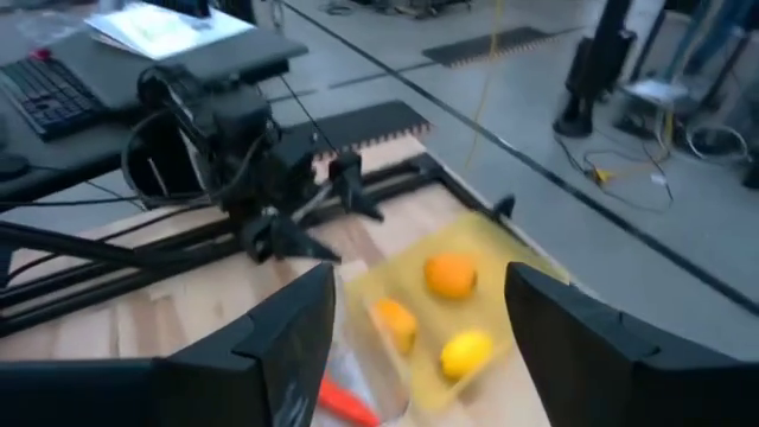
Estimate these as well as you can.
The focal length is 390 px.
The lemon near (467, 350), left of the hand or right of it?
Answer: It's right for the lemon near (467, 350).
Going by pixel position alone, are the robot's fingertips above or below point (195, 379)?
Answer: In the frame, the robot's fingertips are above point (195, 379).
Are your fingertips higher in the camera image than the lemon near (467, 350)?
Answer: Yes.
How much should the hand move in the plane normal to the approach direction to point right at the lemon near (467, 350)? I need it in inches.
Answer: The gripper should go 3.4 in right and 10.0 in down.
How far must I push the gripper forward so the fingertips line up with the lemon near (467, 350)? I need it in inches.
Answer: That'd be 10.8 in.
